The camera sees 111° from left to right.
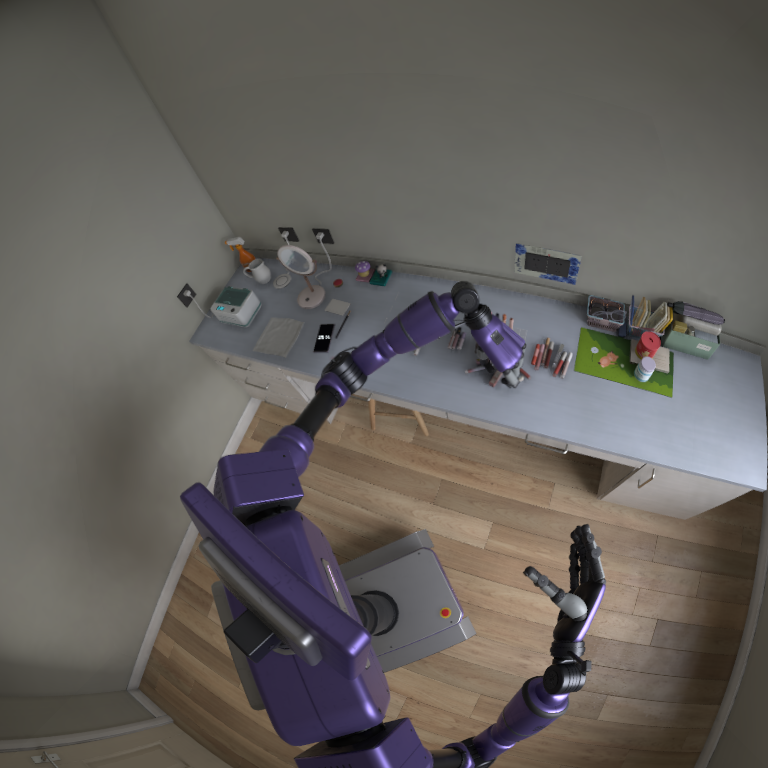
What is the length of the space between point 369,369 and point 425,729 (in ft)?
5.663

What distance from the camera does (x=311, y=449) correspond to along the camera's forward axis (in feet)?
3.477

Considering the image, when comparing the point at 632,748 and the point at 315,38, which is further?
the point at 632,748

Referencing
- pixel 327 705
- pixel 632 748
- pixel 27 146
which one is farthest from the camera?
pixel 632 748

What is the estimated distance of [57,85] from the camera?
0.783 metres

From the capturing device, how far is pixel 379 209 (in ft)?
4.731

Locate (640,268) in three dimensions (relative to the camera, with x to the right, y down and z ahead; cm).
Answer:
(90.9, -40.9, 116.1)

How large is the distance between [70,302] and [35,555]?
1098mm

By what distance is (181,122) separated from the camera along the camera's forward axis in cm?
127.6

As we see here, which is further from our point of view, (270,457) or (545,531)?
(545,531)

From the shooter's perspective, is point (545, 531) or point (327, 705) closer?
point (327, 705)

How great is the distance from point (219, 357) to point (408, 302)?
1.022 metres

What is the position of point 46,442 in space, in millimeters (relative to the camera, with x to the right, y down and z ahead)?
(-1359, 236, 1177)

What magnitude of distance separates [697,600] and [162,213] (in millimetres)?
3181

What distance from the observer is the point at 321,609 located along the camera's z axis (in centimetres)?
40.2

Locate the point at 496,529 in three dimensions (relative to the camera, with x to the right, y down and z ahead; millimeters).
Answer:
(556, 719, 1815)

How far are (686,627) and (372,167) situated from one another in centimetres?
251.7

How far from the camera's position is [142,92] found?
1.123 m

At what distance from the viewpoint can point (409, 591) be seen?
151.6cm

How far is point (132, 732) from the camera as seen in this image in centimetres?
122.9

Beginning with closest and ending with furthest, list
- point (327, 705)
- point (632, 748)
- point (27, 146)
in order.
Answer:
point (327, 705) → point (27, 146) → point (632, 748)

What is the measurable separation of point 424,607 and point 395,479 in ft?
2.411

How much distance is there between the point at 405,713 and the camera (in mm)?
1448
